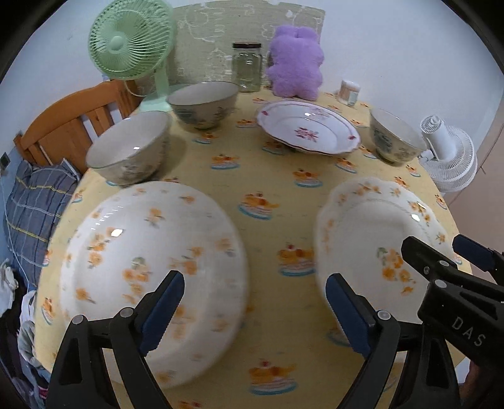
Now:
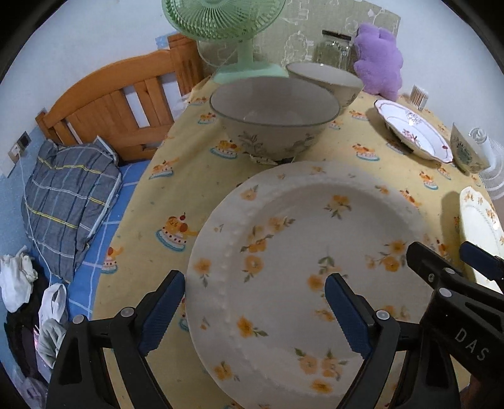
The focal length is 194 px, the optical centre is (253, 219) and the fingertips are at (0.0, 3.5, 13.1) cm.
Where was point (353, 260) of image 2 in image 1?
[162, 262]
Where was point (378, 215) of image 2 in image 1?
[183, 222]
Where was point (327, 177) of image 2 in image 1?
[148, 195]
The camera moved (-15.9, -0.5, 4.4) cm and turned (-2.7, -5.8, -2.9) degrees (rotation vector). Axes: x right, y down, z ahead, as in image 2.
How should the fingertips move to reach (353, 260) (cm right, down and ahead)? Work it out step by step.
Same point in image 1: (162, 262)
Lens distortion: too large to triangulate
Estimated depth ≈ 14.1 cm
Right of the camera ≈ 8.1 cm
Down from the camera ≈ 3.4 cm
Offset = (right, down, depth) − fingertips = (8.1, 3.4, 14.1) − (0.0, 3.5, 13.1) = (8.1, -0.1, 1.0) cm
If I closed now, would that point be between the fingertips? no
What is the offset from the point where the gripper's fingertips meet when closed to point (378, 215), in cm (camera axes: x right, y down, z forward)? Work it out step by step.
Same point in image 1: (183, 222)
Lens distortion: too large to triangulate
Estimated depth ≈ 14.4 cm
Right of the camera ≈ 10.9 cm
Down from the camera ≈ -0.4 cm
Offset = (right, down, depth) − fingertips = (10.9, -0.4, 14.4) − (0.0, 3.5, 13.1) = (10.9, -3.9, 1.3) cm
If I closed now, would that point be between the fingertips? no
